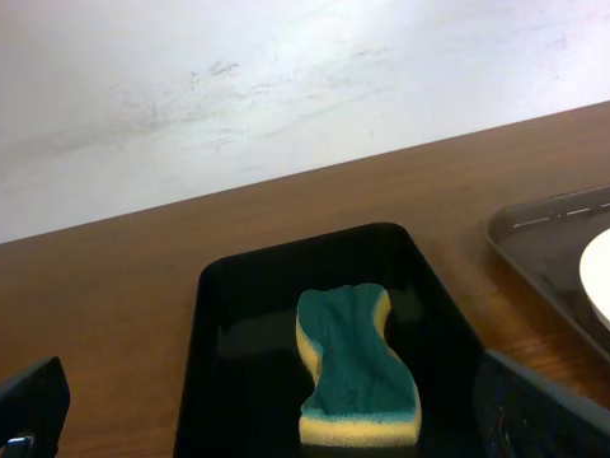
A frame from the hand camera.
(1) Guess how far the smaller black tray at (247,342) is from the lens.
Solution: It's 34.3 centimetres away.
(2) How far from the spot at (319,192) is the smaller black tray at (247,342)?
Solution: Approximately 26.8 centimetres.
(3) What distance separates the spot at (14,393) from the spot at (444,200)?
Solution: About 46.5 centimetres apart.
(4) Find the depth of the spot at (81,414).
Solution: Its depth is about 30.8 centimetres.
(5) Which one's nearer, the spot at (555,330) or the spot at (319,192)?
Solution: The spot at (555,330) is the nearer one.
